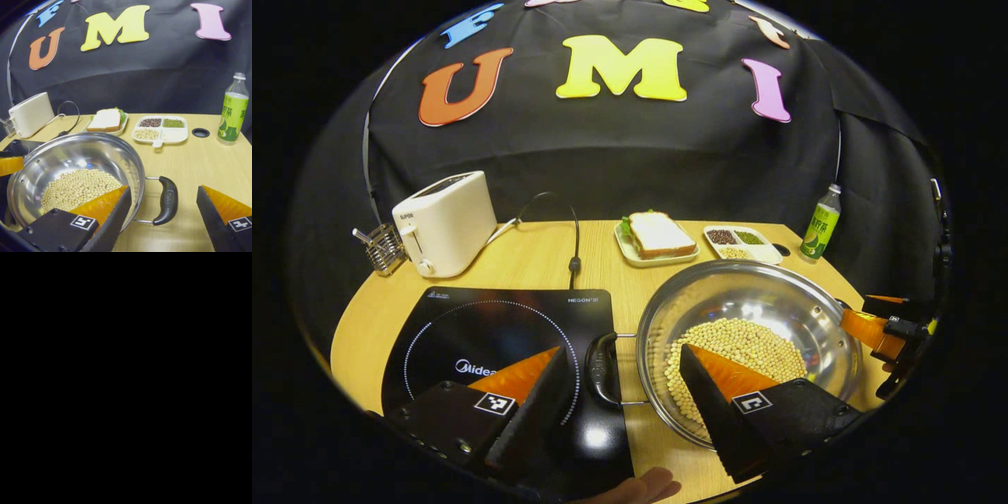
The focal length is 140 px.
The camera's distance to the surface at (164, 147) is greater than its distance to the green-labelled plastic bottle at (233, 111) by 0.09 meters.
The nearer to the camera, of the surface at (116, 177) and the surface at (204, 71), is the surface at (116, 177).
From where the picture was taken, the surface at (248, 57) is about 0.38 meters away.
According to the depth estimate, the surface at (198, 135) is 0.36 meters from the camera.
